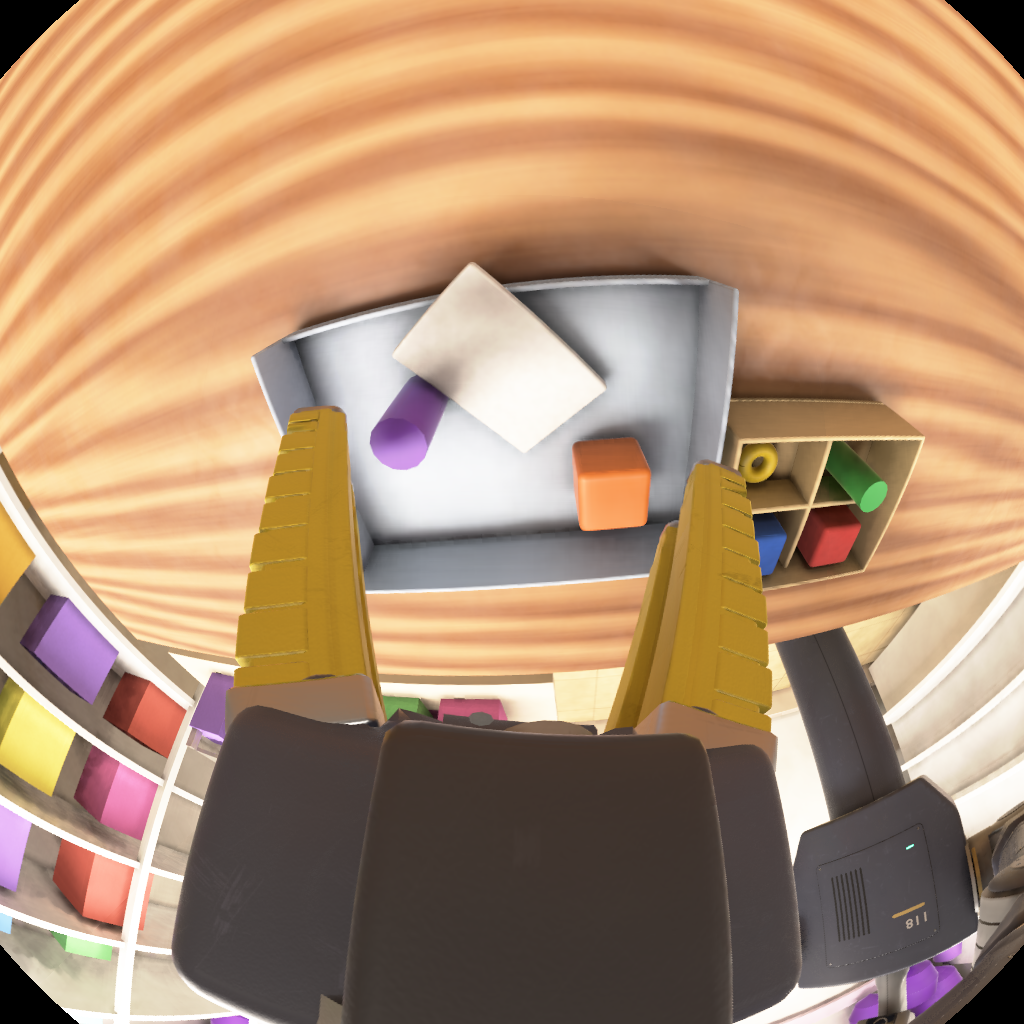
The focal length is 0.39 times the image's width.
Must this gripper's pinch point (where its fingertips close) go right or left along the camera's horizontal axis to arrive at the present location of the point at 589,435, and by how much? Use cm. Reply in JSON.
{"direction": "right", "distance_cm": 4.2}

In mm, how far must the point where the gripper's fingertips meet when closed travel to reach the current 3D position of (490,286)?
85

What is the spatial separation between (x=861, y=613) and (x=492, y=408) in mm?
481

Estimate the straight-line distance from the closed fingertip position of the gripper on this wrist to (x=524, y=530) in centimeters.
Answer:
12.4

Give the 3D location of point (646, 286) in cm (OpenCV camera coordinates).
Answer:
(6.5, -10.9, 16.8)

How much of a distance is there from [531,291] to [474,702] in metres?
0.994

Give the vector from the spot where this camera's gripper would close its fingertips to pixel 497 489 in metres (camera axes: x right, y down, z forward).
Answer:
(-0.011, -0.002, 0.101)

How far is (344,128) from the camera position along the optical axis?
0.120 meters

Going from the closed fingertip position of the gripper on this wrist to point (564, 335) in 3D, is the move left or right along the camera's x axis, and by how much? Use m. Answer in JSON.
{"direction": "right", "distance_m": 0.024}

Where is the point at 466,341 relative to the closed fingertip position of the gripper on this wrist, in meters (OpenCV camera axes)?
(-0.023, -0.066, 0.027)

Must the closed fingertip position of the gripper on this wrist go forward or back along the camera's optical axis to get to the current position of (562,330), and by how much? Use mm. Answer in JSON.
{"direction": "forward", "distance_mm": 39}

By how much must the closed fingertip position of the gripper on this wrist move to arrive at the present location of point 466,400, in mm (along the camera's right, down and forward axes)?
(-25, -44, 50)

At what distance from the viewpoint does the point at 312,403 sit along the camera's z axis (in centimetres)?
20.7

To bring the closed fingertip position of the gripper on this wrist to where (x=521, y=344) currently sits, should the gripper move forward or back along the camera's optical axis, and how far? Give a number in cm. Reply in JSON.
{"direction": "forward", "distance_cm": 2.8}

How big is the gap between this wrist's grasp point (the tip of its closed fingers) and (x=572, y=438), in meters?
0.088

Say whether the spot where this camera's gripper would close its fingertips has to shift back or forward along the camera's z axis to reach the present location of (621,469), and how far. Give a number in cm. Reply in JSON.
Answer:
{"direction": "forward", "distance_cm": 4.8}

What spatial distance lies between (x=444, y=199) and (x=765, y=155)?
16.5cm

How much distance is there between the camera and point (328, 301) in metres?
0.179

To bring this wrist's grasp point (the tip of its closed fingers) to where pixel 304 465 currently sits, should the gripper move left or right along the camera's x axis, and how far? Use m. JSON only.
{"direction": "left", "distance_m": 0.057}

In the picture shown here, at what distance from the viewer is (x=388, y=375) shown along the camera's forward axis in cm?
20.2
